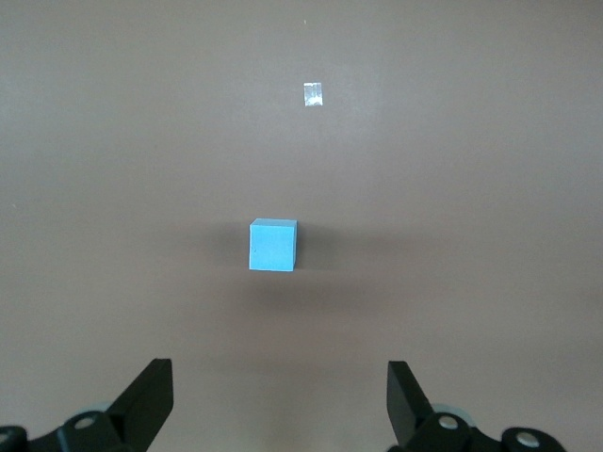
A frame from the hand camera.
- left or right from the gripper to the blue block: Left.
- the blue block forward distance from tips along the gripper's axis: 323 millimetres.
- up/down move to align with the blue block (tool frame): Up: 24 millimetres.
